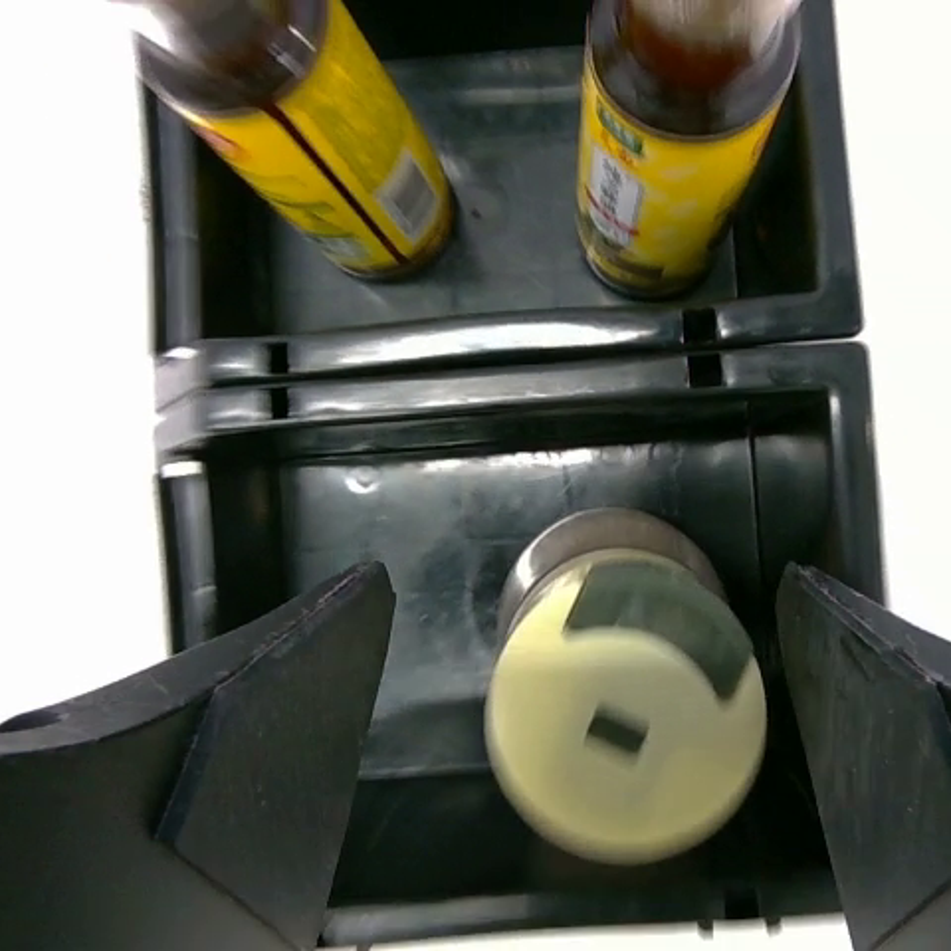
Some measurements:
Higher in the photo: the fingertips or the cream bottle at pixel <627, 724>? the fingertips
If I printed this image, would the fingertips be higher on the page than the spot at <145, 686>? yes
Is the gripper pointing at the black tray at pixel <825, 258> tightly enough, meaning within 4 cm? no
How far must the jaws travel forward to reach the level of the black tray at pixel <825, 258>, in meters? 0.058 m
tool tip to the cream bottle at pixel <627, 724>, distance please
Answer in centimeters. 3.0 cm
